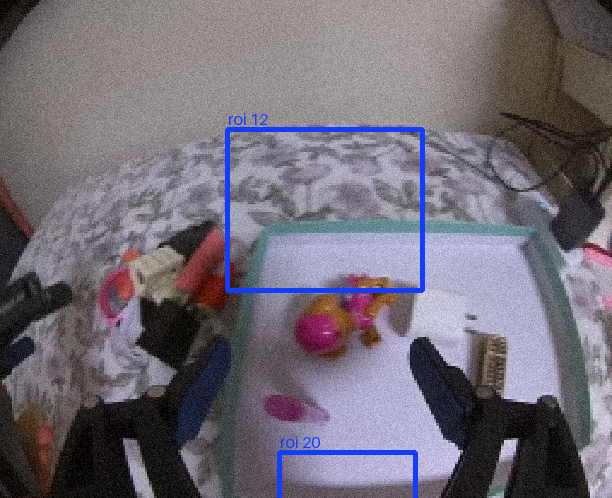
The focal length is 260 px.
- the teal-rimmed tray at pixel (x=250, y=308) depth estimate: 200 mm.
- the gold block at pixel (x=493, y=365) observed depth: 140 mm.
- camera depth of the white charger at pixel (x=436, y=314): 163 mm.
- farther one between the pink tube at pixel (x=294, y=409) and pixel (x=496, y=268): Pixel (x=496, y=268).
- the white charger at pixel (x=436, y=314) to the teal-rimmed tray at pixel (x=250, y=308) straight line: 143 mm.
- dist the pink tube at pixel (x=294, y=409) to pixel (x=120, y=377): 214 mm.
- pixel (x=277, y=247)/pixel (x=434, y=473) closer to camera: Pixel (x=434, y=473).
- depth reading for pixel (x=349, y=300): 182 mm.
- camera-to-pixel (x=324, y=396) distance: 164 mm.
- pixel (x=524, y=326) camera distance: 165 mm.
